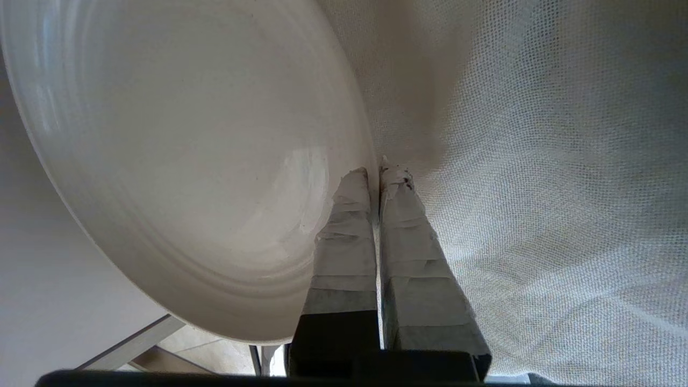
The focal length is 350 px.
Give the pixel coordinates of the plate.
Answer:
(188, 161)

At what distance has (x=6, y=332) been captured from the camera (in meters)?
0.197
